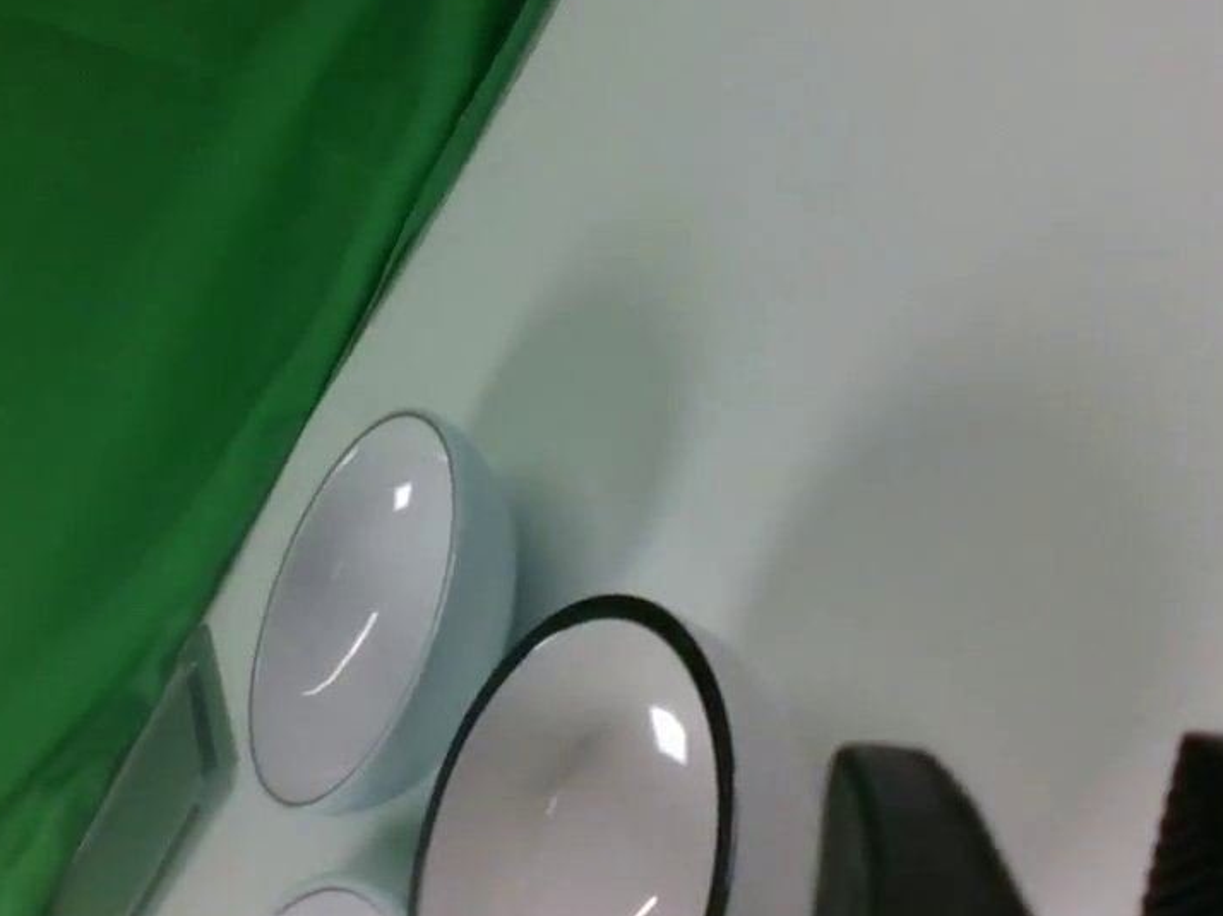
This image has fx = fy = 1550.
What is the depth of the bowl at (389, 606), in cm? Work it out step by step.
True span ≈ 12.5 cm
Edges: (306, 806), (464, 437)
Apparent span = √((464 − 306)² + (806 − 437)²) = 401 px
Distance = focal length × true span ÷ apparent span = 1550 × 12.5 ÷ 401 = 48.3 cm
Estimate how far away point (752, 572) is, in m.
0.384
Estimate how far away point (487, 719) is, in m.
0.365
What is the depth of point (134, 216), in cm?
64.2
